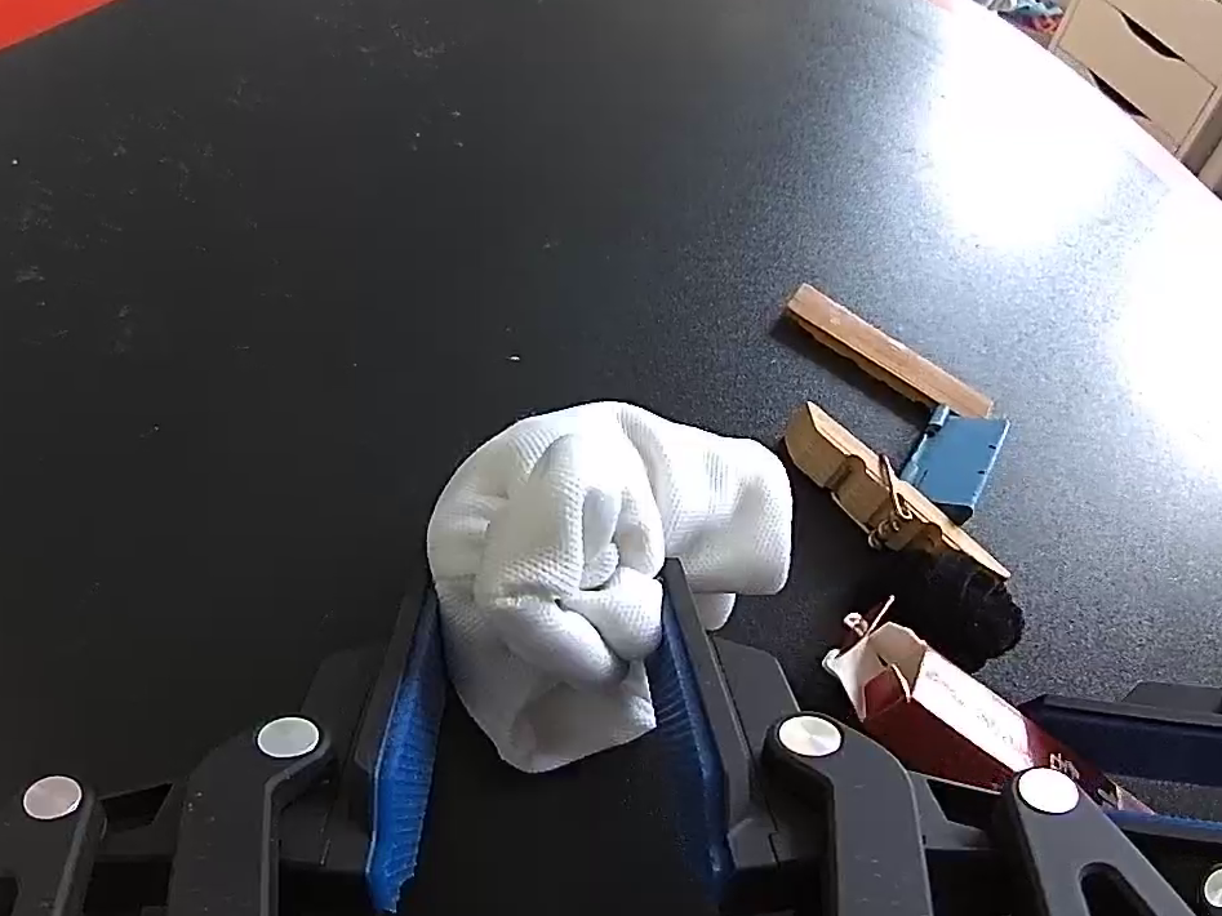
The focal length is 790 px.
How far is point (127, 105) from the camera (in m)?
0.231
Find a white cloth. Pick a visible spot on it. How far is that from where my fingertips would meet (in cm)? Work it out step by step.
Where the fingertips would meet: at (544, 596), depth ≈ 13.1 cm
White cloth: at (555, 530), depth ≈ 10.0 cm
Ahead = object depth - fingertip depth = 10.0 - 13.1 = -3.1 cm
Right of the fingertips ≈ 0.1 cm
Down from the fingertips ≈ -1.7 cm
Distance = √(ahead² + right² + down²) = √((-3.1)² + 0.1² + (-1.7)²) = 3.5 cm
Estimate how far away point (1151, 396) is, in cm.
18.9
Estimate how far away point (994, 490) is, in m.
0.162
